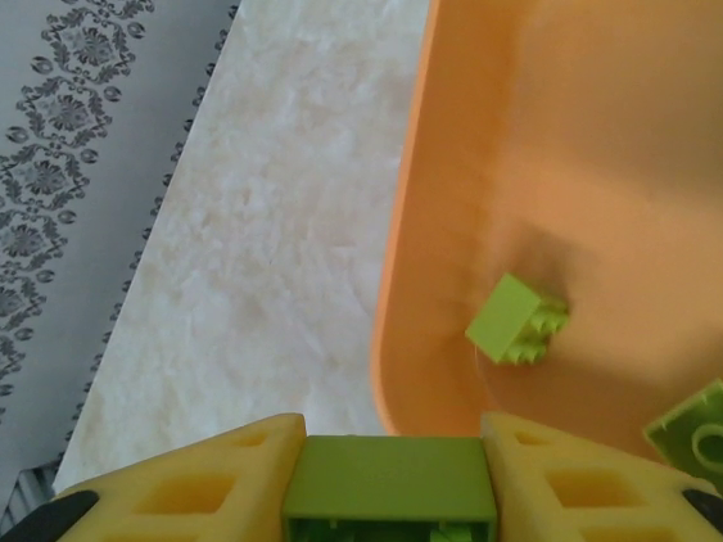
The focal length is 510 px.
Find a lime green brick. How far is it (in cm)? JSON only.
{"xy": [391, 487], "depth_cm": 7.7}
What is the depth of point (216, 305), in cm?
36.8
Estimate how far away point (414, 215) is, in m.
0.21
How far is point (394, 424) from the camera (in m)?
0.19
